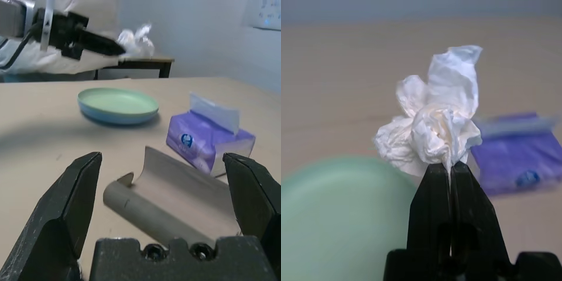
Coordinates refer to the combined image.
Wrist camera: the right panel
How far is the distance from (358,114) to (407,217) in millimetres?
237

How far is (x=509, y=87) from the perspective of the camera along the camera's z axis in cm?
50.0

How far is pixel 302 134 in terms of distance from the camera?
1.240 ft

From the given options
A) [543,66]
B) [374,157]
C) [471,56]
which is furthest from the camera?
[543,66]

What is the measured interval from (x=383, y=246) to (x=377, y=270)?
22mm

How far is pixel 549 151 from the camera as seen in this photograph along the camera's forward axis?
273 mm

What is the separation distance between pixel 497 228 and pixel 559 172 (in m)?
0.239

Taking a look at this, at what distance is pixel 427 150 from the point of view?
115mm

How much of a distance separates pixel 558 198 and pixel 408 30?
700mm

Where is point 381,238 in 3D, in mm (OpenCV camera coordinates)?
(-42, 101, 238)

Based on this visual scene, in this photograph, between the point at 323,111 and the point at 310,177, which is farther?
the point at 323,111

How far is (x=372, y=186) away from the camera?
0.921 feet

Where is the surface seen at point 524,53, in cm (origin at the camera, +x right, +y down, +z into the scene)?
(29.3, -24.7, 64.4)

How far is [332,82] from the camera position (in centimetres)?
50.8

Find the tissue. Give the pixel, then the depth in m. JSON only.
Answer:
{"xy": [432, 137], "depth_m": 0.118}

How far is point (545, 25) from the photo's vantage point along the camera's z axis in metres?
0.860

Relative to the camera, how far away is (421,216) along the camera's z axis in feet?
0.266

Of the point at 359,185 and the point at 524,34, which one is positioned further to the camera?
the point at 524,34
